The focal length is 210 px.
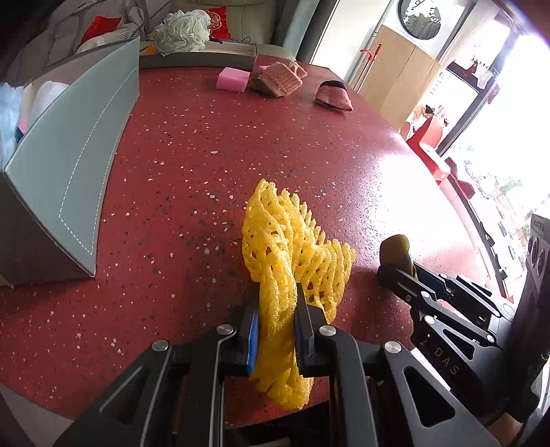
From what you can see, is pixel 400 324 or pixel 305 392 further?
pixel 400 324

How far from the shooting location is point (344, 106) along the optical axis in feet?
1.023

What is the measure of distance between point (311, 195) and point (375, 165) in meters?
0.137

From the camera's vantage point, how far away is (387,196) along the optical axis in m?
0.225

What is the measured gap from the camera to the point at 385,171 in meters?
0.258

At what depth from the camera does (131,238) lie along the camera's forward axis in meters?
0.122

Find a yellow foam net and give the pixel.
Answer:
(292,240)

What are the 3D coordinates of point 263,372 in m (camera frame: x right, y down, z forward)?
(-0.006, 0.067, 0.088)

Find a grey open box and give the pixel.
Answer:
(75, 165)

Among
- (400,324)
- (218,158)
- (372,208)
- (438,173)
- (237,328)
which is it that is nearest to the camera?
(237,328)

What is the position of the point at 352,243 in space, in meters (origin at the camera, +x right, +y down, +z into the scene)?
(0.065, 0.007, 0.172)

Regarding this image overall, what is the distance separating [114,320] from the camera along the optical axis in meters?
0.092

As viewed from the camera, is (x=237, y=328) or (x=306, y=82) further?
(x=306, y=82)

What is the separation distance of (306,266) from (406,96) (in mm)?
1934

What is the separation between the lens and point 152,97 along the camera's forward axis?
0.216 m

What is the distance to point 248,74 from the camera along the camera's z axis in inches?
10.97

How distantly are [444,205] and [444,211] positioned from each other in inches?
0.80

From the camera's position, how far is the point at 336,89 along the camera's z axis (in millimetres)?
299

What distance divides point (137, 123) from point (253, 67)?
28.9 centimetres
